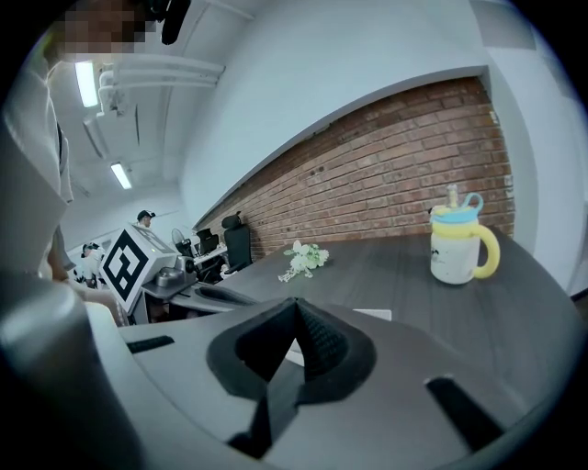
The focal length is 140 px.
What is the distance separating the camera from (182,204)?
11.750 ft

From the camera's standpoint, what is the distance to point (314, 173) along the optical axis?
866 mm

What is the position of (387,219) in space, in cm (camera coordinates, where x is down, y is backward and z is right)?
(-6.7, -67.1, 49.8)

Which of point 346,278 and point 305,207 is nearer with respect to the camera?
point 346,278

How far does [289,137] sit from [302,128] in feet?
0.335

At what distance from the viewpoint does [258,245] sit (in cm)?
157.6

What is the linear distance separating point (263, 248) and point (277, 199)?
629mm

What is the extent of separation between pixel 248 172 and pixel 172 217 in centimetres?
405.4

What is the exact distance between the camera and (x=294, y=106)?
25.55 inches

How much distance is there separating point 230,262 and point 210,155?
4.527 ft

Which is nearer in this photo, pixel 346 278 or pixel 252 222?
pixel 346 278

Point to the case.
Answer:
[376,315]

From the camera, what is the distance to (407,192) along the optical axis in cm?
56.5

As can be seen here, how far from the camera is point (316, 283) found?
1.388 feet

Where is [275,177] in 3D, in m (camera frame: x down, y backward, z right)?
(-0.448, -1.089, -0.166)

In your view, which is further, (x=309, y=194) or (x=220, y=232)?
(x=220, y=232)

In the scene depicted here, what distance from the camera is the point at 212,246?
209.8 cm

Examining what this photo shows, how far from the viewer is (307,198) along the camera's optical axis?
96.6 centimetres
